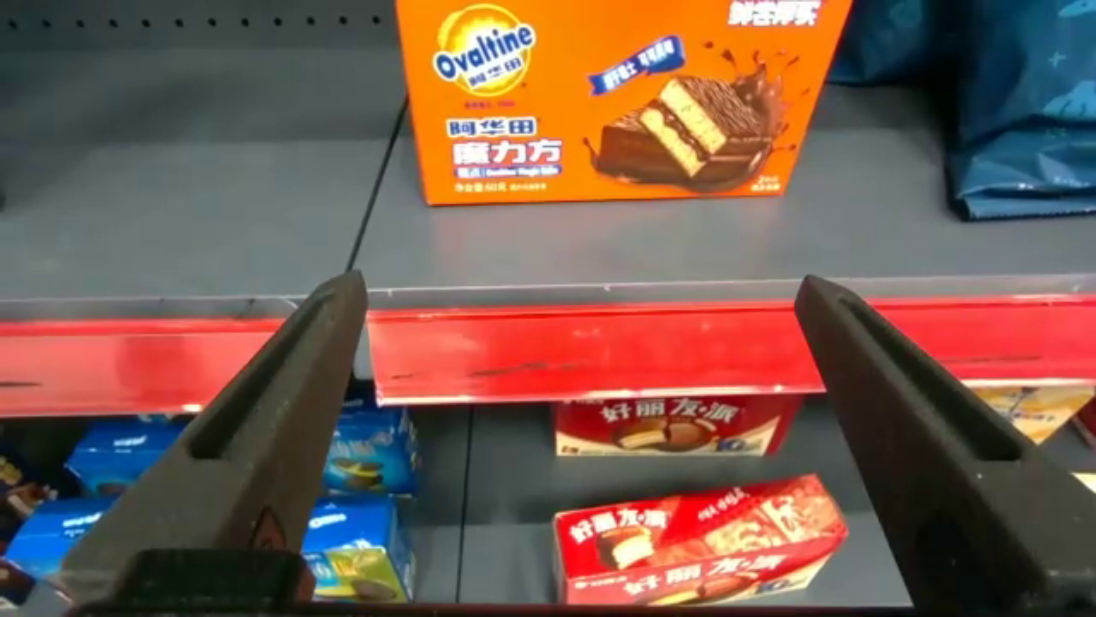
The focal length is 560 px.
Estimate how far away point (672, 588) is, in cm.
45.8
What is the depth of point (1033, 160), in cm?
24.1
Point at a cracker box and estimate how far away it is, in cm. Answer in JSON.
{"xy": [728, 545], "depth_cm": 44.0}
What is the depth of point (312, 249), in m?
0.24
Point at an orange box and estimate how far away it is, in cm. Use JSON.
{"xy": [610, 100], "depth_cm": 22.7}
